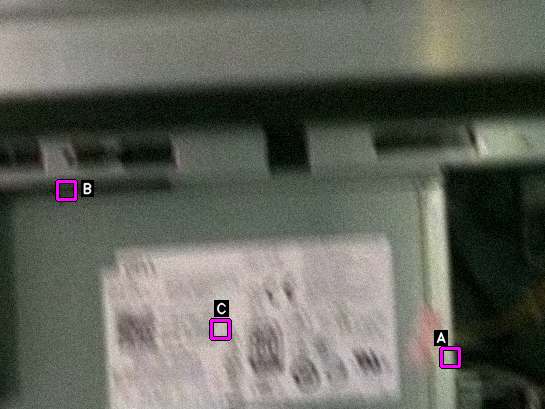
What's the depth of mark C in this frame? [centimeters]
22.3 centimetres
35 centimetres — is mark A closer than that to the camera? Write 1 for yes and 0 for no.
1
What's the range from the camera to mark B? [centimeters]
21.5 centimetres
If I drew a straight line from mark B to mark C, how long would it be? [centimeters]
5.4 centimetres
